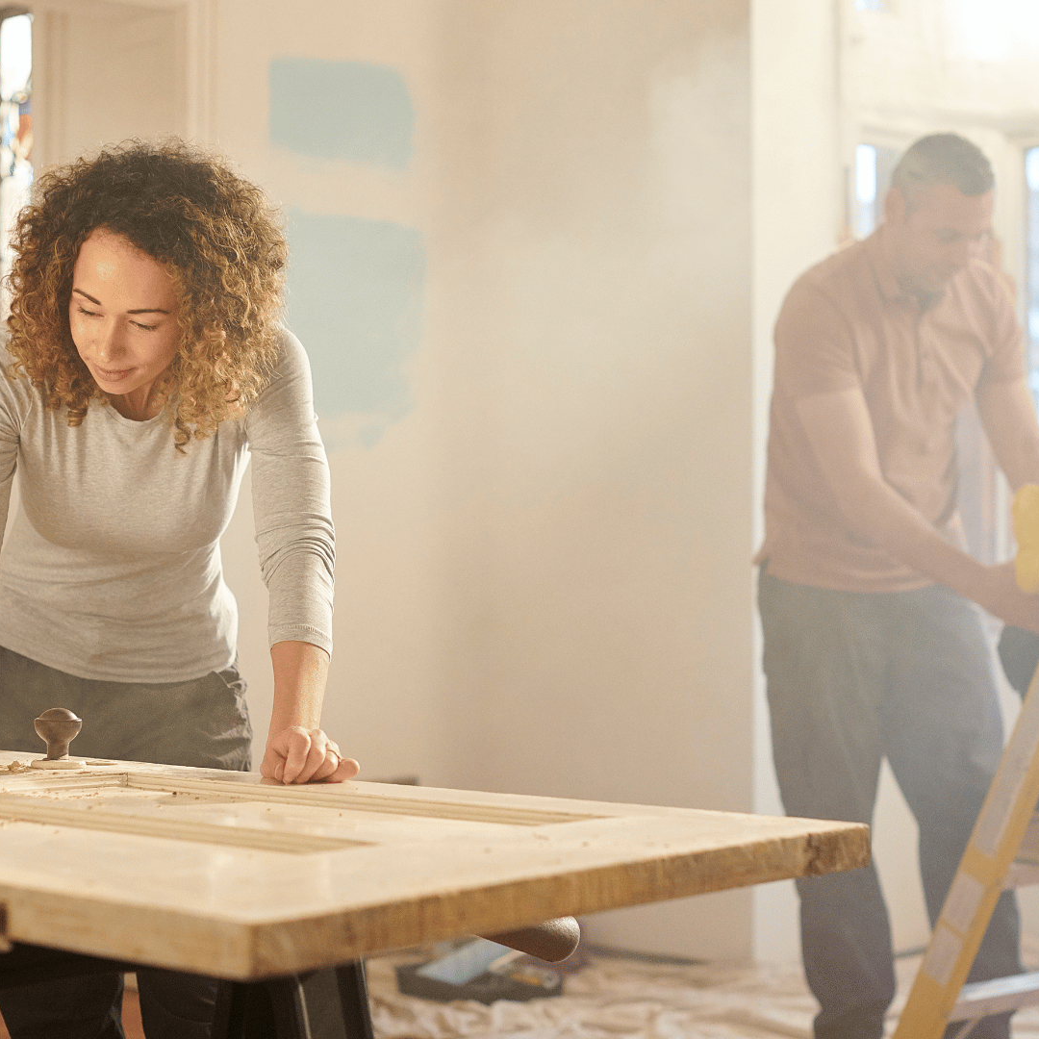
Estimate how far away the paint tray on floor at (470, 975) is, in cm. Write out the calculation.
Opposite edges: (396, 974), (563, 974)
Real size ≈ 35.1 cm
Size in the image = 563 − 396 = 167 px
Focal length ≈ 1540 px
Distance from the camera = focal length × real size ÷ size in the image = 1540 × 35.1 ÷ 167 = 323.7 cm
